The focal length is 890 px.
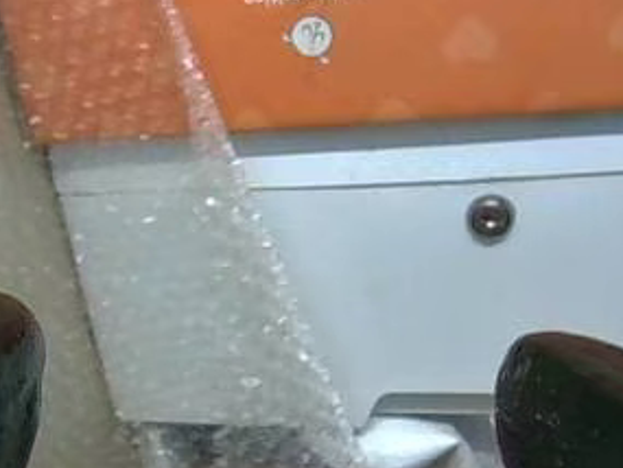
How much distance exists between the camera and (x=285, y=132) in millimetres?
402

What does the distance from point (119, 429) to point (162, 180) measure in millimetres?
153

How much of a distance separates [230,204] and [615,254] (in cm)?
17.6

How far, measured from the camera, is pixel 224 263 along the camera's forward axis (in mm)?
425

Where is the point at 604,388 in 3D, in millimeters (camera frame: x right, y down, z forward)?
(26, 14, 82)

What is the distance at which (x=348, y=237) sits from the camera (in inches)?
16.64

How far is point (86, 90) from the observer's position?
0.392 metres

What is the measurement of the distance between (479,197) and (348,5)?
10.6 cm

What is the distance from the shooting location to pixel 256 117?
393mm

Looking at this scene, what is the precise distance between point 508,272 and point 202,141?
0.155m

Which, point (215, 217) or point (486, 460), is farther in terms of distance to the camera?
point (486, 460)

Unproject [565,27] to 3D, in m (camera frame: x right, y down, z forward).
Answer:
(0.099, -0.080, 0.369)

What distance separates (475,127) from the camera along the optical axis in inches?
15.68

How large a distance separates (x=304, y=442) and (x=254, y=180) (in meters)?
0.142

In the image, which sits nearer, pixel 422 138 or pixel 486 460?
pixel 422 138

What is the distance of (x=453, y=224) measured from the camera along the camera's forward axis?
1.375ft

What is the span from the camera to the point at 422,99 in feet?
1.270

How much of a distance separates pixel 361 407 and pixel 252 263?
0.099m

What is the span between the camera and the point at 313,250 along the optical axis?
0.425m

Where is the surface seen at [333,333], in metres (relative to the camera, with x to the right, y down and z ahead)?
(0.010, 0.049, 0.441)
